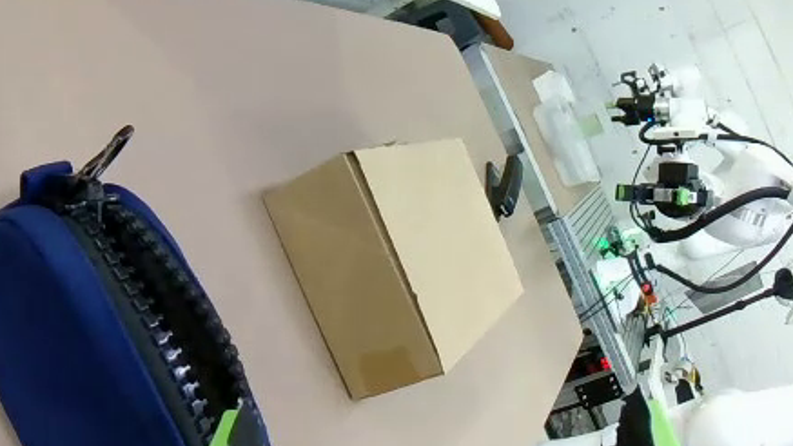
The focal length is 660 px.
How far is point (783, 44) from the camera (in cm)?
292.0
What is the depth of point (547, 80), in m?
2.35
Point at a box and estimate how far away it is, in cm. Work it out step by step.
Location: (387, 231)
Edge pixels: (354, 150), (449, 368)
Span in pixels = sqrt((449 - 354)^2 + (368 - 150)^2) = 238 px
Actual span: about 17.8 cm
Depth = focal length * actual span / span in pixels = 660 * 17.8 / 238 = 49.4 cm
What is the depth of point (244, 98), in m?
0.55
